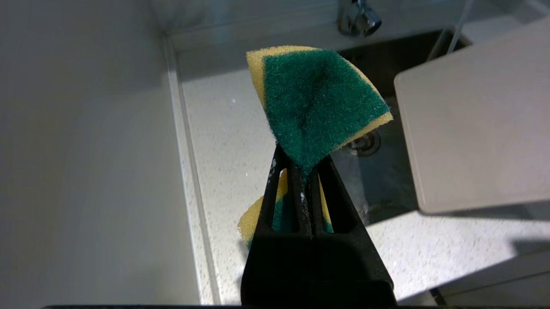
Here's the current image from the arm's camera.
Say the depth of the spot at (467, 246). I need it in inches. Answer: 14.6 inches
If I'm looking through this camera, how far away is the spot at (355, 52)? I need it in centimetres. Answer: 63.4 centimetres
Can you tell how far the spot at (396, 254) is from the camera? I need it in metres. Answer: 0.368 metres
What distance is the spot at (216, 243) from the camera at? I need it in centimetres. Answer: 37.1 centimetres
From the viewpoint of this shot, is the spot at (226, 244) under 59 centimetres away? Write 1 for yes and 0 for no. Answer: 1
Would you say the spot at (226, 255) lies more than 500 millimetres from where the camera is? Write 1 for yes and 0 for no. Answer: 0
